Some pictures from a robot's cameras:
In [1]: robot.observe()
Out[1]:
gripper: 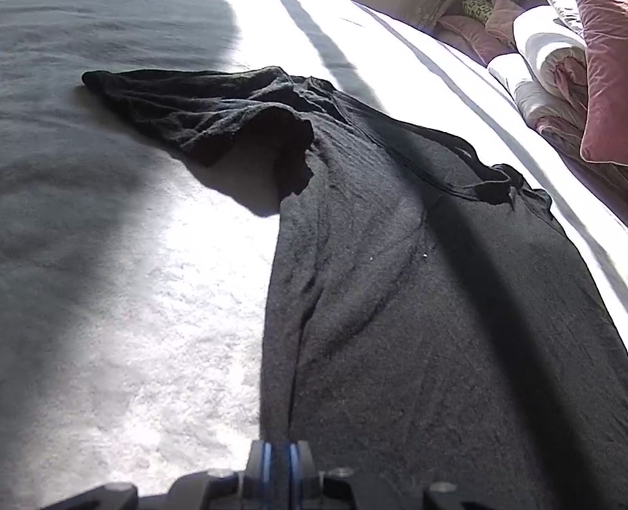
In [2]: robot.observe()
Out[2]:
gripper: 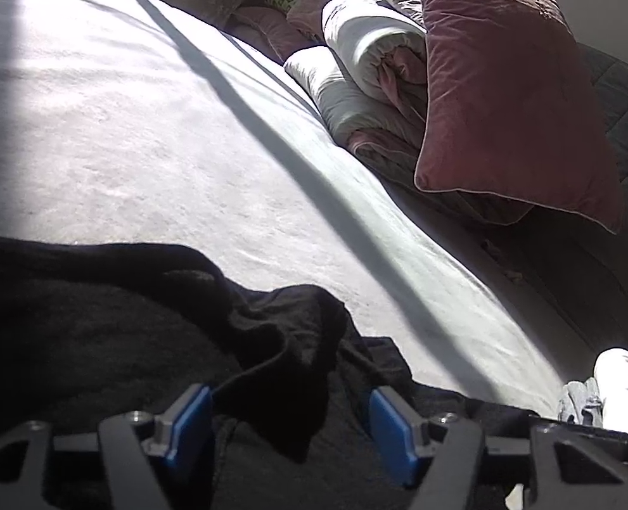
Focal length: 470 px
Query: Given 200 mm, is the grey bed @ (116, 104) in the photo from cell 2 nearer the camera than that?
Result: no
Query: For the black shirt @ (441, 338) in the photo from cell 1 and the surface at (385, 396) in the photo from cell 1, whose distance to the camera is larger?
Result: the black shirt @ (441, 338) in the photo from cell 1
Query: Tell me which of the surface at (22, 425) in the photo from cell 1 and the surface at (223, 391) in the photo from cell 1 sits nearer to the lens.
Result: the surface at (22, 425) in the photo from cell 1
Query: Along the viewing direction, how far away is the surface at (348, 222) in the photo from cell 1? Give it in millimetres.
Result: 288 mm
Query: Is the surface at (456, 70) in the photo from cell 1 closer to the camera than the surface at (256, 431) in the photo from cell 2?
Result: no
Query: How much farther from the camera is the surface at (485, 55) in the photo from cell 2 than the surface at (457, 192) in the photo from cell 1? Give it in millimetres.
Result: 277 mm
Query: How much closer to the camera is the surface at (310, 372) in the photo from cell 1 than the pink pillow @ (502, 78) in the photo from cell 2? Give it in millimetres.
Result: 498 mm
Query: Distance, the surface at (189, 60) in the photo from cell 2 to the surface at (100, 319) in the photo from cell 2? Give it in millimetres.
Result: 580 mm
